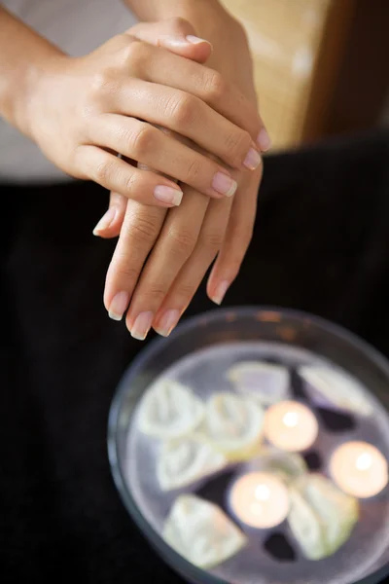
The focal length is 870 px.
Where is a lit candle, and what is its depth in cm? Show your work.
Pixel: (260, 500)
Edges: (232, 487), (287, 514)
Size in pixels = √((287 - 232)² + (514 - 487)²) = 61 px
Actual size ≈ 3.8 cm
Depth = focal length × actual size / size in pixels = 870 × 3.8 / 61 = 54.2 cm
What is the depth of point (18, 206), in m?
0.652
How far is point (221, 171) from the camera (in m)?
0.492
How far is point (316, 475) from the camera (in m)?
0.555
